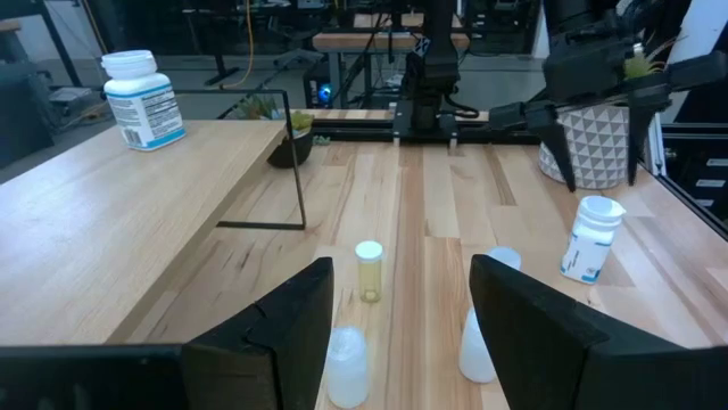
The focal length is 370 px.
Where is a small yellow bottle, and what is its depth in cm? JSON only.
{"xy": [370, 251], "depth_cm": 35.1}
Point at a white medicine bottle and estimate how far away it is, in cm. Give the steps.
Location: (138, 89)
Edges: (111, 108), (170, 88)
Span in the image = √((170 − 111)² + (108 − 88)²) = 62 px
True span ≈ 5.4 cm
Depth = focal length × true span ÷ span in the image = 370 × 5.4 ÷ 62 = 32.2 cm
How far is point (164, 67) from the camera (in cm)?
468.8
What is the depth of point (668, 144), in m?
0.657
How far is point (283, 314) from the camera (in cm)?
6.9
